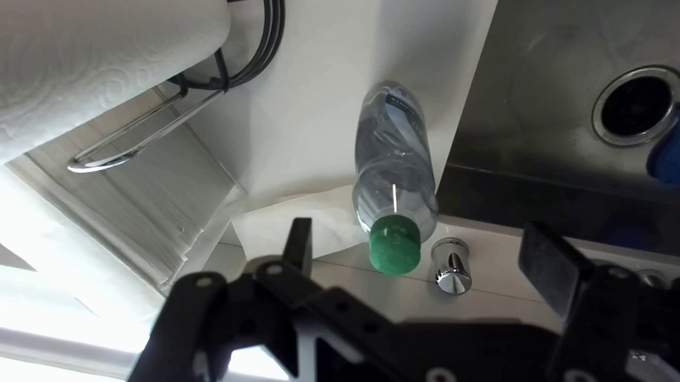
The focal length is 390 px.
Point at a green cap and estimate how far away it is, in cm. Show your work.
Pixel: (395, 232)
Edge pixels: (394, 215), (394, 275)
Apparent span = 275 - 215 = 60 px
Real span: about 3.3 cm
Depth = focal length * real span / apparent span = 390 * 3.3 / 60 = 21.4 cm
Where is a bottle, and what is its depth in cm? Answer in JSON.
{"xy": [393, 194], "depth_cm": 23.8}
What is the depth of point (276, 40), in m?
0.375
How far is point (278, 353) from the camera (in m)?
0.111
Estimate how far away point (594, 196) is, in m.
0.611
